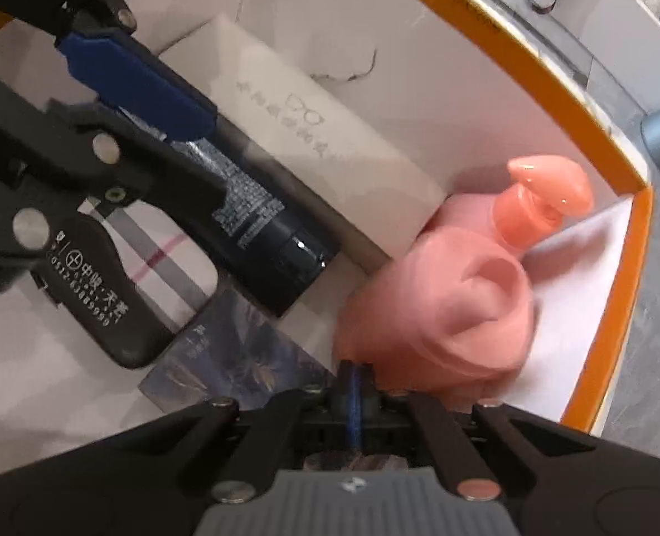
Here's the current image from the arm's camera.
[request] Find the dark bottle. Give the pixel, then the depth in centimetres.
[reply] [264, 225], 17 cm
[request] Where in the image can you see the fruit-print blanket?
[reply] This image doesn't seem to have a fruit-print blanket in it.
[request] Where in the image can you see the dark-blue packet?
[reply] [241, 359]
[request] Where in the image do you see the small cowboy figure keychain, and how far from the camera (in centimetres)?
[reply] I can't see the small cowboy figure keychain here.
